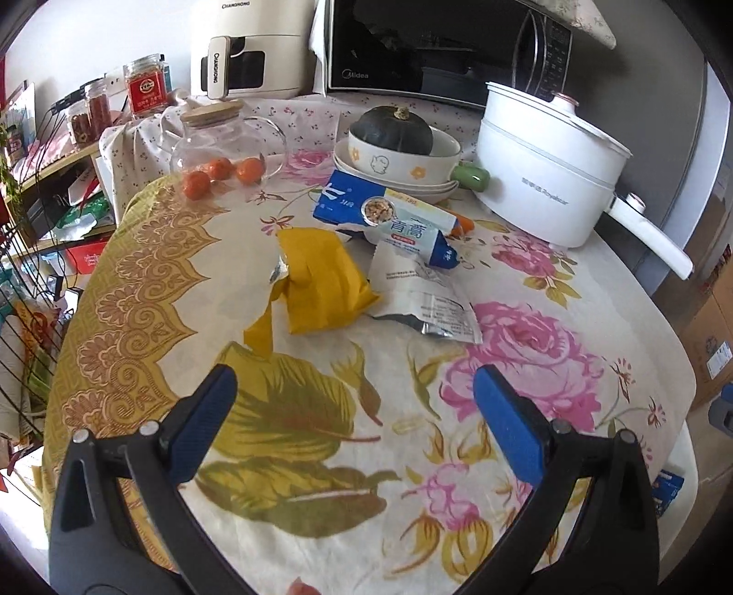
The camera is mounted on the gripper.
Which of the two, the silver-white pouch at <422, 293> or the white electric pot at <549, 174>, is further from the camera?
The white electric pot
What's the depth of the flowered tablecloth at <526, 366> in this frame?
About 19.0 centimeters
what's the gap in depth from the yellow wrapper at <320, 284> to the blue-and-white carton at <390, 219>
About 4.1 centimeters
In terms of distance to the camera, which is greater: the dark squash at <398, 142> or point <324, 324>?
The dark squash at <398, 142>
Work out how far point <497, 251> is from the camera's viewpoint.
About 29.1 centimeters
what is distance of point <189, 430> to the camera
About 6.8 centimeters
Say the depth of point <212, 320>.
About 20.4 centimeters
